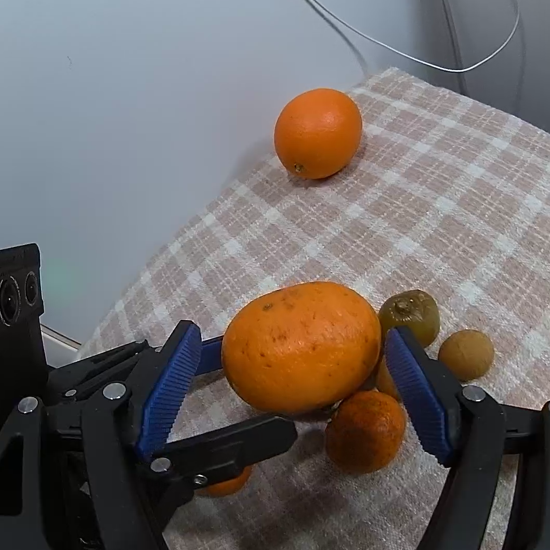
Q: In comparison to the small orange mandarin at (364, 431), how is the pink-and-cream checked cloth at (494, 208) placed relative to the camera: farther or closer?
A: farther
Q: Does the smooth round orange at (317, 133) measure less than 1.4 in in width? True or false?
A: false
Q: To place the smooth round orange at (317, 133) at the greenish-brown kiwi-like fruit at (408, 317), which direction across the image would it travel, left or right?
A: right
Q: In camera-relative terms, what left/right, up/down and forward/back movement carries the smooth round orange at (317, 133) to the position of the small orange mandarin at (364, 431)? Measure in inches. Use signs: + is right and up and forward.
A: [0.4, -6.0, -4.0]
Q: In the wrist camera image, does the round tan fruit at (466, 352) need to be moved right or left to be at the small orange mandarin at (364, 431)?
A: left
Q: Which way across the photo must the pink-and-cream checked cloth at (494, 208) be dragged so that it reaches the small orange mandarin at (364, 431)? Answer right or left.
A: left
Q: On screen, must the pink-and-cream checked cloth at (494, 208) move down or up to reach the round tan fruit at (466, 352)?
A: down
